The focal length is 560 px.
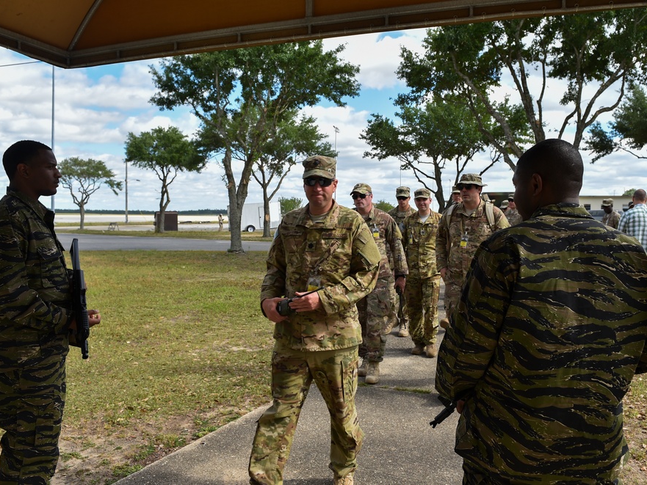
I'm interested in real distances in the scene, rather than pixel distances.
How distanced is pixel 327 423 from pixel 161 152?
3826cm

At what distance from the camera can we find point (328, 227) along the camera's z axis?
3449 mm

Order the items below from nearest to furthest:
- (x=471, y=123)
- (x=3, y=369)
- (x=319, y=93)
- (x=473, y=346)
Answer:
(x=473, y=346) → (x=3, y=369) → (x=319, y=93) → (x=471, y=123)

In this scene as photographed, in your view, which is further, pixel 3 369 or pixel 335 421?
pixel 335 421

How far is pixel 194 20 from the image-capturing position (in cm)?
350

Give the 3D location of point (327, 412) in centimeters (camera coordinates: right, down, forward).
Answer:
(4, 152, 504)

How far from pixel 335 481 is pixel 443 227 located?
3720 mm

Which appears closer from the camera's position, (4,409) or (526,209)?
(526,209)

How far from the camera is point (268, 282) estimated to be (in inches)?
142

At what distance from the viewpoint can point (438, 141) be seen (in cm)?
2812

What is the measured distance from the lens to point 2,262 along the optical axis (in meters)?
2.83

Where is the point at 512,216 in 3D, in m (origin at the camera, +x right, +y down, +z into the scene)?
(4.18, -0.59, 12.45)

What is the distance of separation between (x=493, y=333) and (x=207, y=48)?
8.58 feet

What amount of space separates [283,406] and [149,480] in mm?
1110

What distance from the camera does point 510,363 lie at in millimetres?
1973

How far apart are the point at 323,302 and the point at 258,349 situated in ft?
14.6

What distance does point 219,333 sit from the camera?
8.53 m

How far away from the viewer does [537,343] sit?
1.90 m

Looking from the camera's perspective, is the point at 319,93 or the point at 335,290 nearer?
the point at 335,290

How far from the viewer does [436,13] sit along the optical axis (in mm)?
3161

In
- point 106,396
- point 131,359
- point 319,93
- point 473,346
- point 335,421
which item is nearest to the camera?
point 473,346

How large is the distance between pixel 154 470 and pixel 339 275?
1.85 metres

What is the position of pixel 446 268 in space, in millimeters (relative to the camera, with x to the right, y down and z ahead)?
(1384, 298, 6348)
